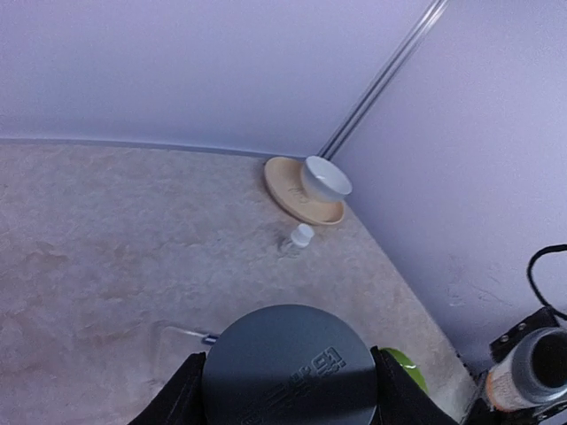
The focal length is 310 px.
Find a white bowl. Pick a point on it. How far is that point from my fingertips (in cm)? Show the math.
Where the fingertips would meet: pixel (288, 367), depth ≈ 9.4 cm
White bowl: pixel (325, 177), depth ≈ 68.5 cm
Forward = object depth - fingertip depth = 68.5 - 9.4 = 59.1 cm
Right of the fingertips ≈ 8.9 cm
Down from the fingertips ≈ -12.8 cm
Straight-line distance = √(forward² + right² + down²) = √(59.1² + 8.9² + (-12.8)²) = 61.1 cm
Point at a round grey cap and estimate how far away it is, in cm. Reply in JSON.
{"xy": [288, 367], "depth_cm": 7.7}
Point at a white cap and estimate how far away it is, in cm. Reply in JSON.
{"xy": [298, 239], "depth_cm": 49.5}
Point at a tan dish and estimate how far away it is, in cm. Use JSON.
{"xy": [292, 197], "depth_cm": 65.3}
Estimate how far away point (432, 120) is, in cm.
68.5
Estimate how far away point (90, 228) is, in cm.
35.0
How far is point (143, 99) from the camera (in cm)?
48.3
